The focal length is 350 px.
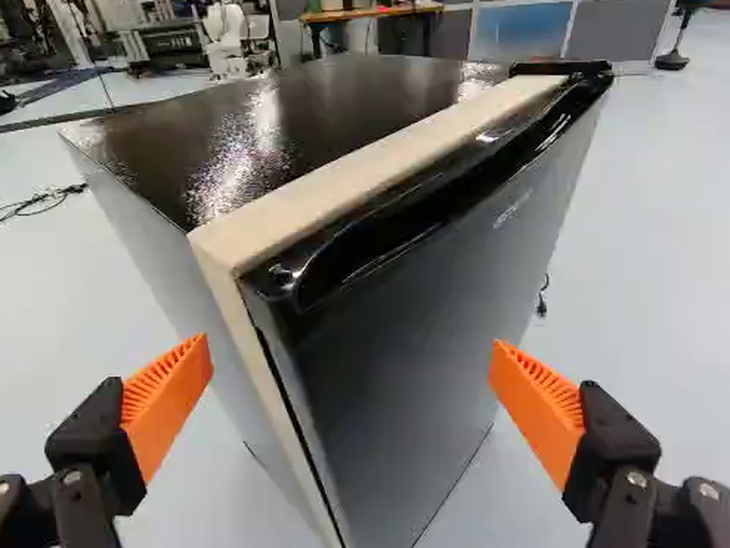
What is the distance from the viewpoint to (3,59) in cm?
497.5

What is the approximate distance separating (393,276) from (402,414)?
0.590ft

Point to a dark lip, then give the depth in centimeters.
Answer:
(444,188), 23.6 centimeters

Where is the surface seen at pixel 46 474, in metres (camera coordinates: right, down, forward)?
(-0.792, 0.501, 0.839)

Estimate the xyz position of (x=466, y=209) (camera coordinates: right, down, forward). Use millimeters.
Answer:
(70, -45, 245)

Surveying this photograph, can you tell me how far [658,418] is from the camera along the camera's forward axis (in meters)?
0.90

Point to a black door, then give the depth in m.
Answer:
[429, 330], 0.289 m

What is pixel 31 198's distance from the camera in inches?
80.43

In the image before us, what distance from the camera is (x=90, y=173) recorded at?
0.34 meters

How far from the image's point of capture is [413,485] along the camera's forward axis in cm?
48.7

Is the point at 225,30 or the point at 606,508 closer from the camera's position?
the point at 606,508

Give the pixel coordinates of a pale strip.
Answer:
[370, 173]

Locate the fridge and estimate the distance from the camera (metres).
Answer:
(399,389), 0.300 metres

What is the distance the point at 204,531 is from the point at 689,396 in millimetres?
1234

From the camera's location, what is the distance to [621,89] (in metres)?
3.04

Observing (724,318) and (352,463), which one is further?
(724,318)

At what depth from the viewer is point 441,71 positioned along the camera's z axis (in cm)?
45.1

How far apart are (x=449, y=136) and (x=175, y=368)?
0.25 meters

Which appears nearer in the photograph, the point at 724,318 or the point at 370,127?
the point at 370,127

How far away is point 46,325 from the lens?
4.034ft

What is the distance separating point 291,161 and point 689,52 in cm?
599.1
